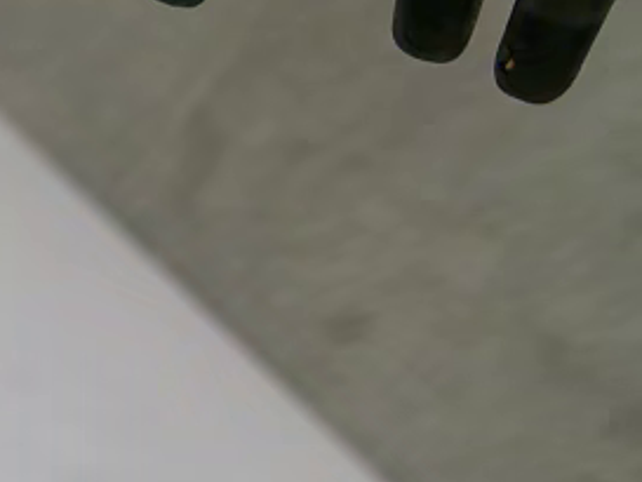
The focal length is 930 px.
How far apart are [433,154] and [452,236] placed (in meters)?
0.059

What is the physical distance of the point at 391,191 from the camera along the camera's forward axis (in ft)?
2.264

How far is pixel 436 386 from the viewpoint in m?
0.694

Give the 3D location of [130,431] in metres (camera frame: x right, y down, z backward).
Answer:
(-0.118, 0.118, -0.560)

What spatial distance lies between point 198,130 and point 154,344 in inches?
7.10

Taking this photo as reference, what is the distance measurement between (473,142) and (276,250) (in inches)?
6.43

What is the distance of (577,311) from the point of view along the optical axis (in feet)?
2.169

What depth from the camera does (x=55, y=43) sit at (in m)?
0.760

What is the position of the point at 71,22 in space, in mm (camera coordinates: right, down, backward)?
(-205, -181, -754)

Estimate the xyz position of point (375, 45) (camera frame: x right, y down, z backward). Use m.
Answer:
(0.035, -0.137, -0.684)

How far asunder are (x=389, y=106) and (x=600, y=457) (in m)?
0.282

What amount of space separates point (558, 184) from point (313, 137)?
0.172 m

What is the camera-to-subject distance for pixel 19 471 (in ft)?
1.543

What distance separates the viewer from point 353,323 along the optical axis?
27.85 inches

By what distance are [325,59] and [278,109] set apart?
49 millimetres

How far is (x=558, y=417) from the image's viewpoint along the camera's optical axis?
671 millimetres

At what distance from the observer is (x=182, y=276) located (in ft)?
2.439

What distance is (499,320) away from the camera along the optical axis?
2.217ft
